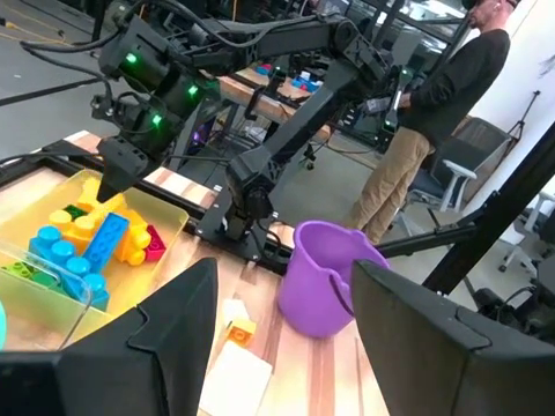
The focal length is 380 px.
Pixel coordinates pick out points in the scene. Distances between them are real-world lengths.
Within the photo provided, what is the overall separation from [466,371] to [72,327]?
0.433 meters

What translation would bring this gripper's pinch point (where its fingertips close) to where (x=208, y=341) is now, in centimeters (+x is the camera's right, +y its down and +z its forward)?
(-2.0, 1.2, -2.0)

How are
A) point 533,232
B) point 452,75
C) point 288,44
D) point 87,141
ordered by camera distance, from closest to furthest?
point 288,44 < point 87,141 < point 452,75 < point 533,232

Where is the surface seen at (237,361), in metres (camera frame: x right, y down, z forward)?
(-0.050, 0.191, 0.462)

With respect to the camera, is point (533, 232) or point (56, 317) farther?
point (533, 232)

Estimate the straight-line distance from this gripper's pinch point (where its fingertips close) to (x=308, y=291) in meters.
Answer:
0.439

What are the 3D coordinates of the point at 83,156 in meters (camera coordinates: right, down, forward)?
(-0.368, -0.098, 0.688)

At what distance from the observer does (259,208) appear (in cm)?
63.3

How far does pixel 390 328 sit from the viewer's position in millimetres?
83

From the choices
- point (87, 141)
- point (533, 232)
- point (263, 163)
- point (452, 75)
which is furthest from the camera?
point (533, 232)

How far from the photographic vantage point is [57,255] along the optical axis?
0.427m

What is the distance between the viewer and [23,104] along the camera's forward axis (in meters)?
2.436

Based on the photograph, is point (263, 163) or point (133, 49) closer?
point (133, 49)

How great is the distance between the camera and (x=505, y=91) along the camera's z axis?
12.050ft

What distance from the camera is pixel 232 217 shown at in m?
0.655

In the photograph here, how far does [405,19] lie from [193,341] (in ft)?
14.807

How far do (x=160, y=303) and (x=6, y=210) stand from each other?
58.0cm

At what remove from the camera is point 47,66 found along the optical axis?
314.9cm

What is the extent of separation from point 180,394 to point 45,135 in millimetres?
2637

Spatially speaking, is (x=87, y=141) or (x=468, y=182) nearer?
(x=87, y=141)

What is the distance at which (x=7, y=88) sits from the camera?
2.523m

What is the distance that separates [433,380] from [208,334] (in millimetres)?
49

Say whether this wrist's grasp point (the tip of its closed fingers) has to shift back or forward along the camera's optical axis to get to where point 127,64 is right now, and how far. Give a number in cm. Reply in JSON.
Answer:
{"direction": "forward", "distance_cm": 31.1}

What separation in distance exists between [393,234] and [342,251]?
263.5 cm

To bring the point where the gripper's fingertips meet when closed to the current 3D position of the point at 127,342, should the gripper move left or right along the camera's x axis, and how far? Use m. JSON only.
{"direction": "left", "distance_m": 0.027}

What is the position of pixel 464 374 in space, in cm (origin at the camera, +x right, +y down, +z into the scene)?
(2.9, 2.6, 6.0)

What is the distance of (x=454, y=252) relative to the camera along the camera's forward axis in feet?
2.075
